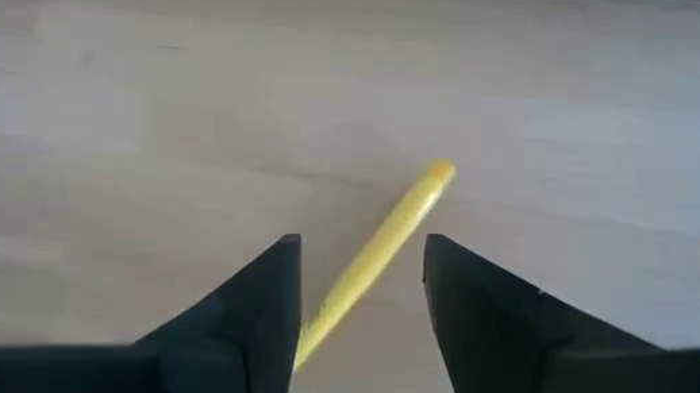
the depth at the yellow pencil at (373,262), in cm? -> 18.0 centimeters.
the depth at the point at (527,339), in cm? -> 6.6 centimeters.
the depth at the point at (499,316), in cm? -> 7.4 centimeters.
